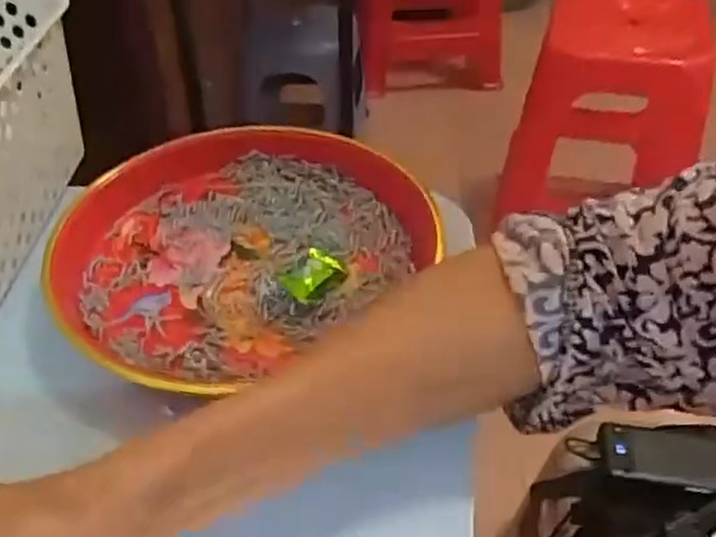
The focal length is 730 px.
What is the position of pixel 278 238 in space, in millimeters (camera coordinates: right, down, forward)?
(-49, -18, 445)

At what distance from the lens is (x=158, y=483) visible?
0.24m

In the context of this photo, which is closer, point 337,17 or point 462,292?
point 462,292

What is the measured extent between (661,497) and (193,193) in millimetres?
572

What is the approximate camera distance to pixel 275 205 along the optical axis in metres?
0.47

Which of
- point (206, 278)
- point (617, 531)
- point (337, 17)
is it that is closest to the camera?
point (206, 278)

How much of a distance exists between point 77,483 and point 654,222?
23.2 centimetres

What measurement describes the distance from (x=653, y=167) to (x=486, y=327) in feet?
5.48

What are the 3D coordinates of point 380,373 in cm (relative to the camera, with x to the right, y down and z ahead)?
(0.8, 4.1, 28.3)

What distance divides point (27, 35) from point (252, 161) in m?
0.17

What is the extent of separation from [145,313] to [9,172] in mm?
114

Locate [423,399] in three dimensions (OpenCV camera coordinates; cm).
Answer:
(2.6, 5.2, 29.2)

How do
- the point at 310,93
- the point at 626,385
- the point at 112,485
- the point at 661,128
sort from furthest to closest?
the point at 310,93 → the point at 661,128 → the point at 626,385 → the point at 112,485

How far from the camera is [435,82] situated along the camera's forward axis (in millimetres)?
2532

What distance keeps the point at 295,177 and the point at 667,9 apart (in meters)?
1.25

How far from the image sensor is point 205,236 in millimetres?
451

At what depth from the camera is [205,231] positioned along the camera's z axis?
45.4 centimetres

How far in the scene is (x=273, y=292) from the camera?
40.3 centimetres

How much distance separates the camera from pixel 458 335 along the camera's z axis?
0.982 ft

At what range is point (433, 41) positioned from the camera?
2.42 m

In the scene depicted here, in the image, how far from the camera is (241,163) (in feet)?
1.63

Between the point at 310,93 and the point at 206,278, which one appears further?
the point at 310,93

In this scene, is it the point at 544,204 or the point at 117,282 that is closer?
the point at 117,282
